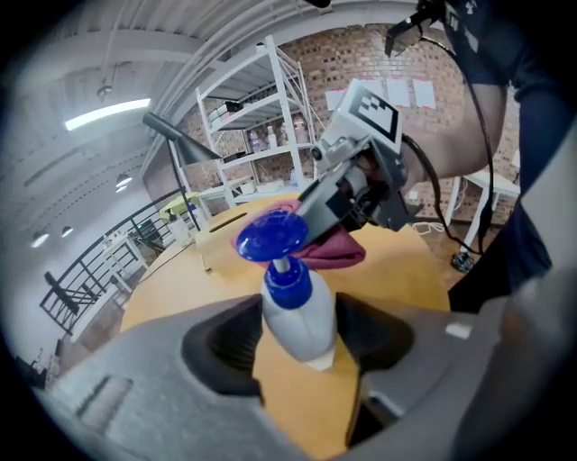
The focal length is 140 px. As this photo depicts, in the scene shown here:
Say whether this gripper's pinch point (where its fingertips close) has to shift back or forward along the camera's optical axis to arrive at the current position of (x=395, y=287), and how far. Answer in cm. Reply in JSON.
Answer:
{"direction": "forward", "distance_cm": 9.7}

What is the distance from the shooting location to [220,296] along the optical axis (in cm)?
26.5

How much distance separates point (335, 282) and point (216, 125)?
5.352 ft

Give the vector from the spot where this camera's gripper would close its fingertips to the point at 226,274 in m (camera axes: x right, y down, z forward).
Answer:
(-0.184, 0.065, 0.214)

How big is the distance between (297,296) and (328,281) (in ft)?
0.695

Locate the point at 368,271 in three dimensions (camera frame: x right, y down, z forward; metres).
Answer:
(0.152, 0.088, 0.253)

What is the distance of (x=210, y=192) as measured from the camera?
1737 mm

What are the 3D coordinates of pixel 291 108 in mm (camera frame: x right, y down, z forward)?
(-27, -1169, 1058)

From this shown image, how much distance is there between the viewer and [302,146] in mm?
1095

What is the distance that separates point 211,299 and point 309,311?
296 mm

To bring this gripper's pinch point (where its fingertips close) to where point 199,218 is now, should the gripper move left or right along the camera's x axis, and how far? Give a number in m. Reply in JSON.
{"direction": "left", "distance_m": 0.430}

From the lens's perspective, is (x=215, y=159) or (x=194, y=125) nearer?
(x=215, y=159)

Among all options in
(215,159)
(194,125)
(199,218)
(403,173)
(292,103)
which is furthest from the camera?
(194,125)

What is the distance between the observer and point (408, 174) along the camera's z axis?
0.128 m

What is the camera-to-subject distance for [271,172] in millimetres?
1766

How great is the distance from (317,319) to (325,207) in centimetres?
8.0

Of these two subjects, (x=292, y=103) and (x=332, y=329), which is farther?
(x=292, y=103)

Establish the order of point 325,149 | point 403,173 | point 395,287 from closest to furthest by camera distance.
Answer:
1. point 403,173
2. point 325,149
3. point 395,287

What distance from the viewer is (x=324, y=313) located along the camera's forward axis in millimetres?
74

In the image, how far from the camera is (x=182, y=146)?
12.56 inches

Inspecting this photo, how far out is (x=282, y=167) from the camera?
5.450 ft

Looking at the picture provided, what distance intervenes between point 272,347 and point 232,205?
1.707m

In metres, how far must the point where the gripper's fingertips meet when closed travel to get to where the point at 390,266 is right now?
0.239

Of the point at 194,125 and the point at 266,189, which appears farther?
the point at 194,125

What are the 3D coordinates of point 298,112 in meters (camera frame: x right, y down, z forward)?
(0.045, -1.197, 1.132)

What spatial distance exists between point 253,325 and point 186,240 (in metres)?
0.601

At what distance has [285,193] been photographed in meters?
1.190
